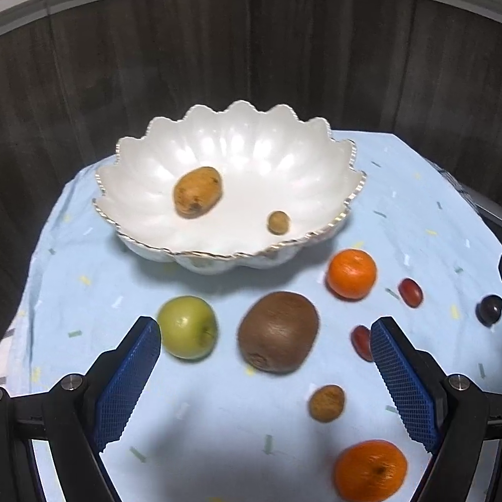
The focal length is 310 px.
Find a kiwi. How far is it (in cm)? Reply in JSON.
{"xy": [277, 331], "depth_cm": 19.7}
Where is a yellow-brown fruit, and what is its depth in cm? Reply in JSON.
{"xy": [198, 192], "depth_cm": 31.1}
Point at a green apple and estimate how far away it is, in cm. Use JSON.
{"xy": [188, 326], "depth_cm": 20.4}
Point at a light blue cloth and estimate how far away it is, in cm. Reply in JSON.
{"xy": [418, 208], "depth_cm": 35.0}
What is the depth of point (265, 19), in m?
0.550
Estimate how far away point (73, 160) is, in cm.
46.8
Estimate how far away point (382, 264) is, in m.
0.292
